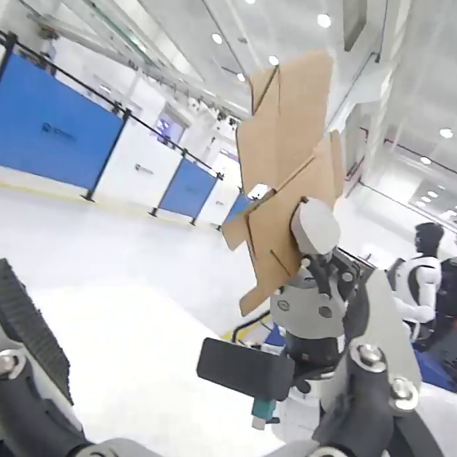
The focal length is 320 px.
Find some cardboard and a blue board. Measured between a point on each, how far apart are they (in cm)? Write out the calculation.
Cardboard: at (285, 129), depth ≈ 20.0 cm
Blue board: at (40, 129), depth ≈ 284.7 cm
Offset across the image ≈ 197.1 cm
Depth offset = 284.7 - 20.0 = 264.7 cm
Distance = √(offset across the image² + depth offset²) = √(197.1² + 264.7²) = 330.0 cm
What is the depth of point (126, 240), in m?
3.183
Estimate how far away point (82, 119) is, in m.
3.102
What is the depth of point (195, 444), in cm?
41.0
